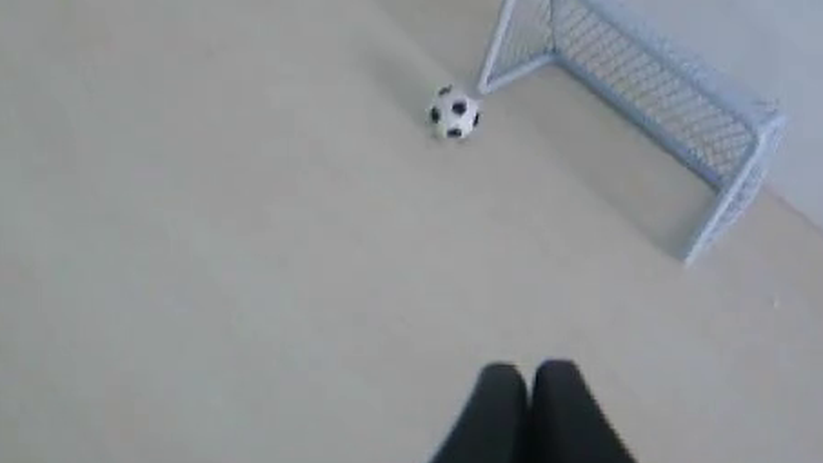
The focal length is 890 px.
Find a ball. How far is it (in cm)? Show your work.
Location: (455, 115)
Opposite edges: (429, 112), (478, 112)
Span in pixels = 478 − 429 = 49 px
Physical span ≈ 3.4 cm
Distance from the camera = focal length × physical span ÷ span in pixels = 890 × 3.4 ÷ 49 = 61.8 cm
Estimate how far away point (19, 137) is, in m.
0.52
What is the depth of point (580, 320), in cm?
54.5
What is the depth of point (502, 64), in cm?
68.2
